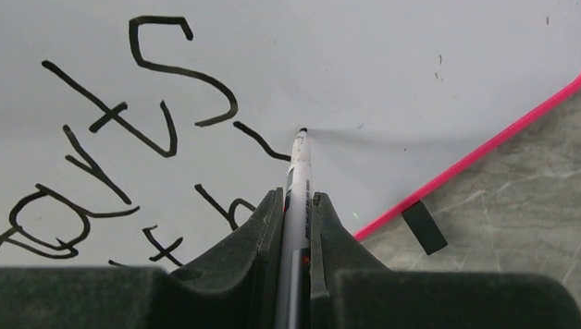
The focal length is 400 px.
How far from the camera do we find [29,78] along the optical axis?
16.5 centimetres

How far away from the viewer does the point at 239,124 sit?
185mm

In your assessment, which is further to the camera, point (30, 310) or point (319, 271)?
point (319, 271)

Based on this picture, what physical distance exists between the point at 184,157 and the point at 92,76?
5.2cm

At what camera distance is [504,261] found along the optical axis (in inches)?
8.58

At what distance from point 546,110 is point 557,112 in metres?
0.03

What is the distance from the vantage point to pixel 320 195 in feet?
0.45

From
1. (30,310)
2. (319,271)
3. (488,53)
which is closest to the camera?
(30,310)

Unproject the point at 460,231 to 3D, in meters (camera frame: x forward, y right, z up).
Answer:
(0.230, 0.100, -0.039)

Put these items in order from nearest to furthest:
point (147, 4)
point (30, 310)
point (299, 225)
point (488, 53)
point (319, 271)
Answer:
point (30, 310) < point (319, 271) < point (299, 225) < point (147, 4) < point (488, 53)

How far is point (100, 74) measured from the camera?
0.17m

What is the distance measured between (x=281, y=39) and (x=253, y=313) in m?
0.12

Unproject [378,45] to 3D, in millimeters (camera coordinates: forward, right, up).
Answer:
(170, 38, 51)

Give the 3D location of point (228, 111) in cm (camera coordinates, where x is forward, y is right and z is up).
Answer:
(18.1, -2.8, 2.4)

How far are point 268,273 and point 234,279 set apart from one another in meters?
0.02

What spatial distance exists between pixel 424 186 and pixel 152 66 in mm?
146

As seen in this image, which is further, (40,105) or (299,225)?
(40,105)

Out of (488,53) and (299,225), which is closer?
(299,225)

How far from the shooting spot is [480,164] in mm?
230

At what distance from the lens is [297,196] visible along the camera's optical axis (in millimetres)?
138

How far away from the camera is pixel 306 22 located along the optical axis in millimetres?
162

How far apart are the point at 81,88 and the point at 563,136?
9.59 inches

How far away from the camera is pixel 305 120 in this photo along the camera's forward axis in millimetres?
187
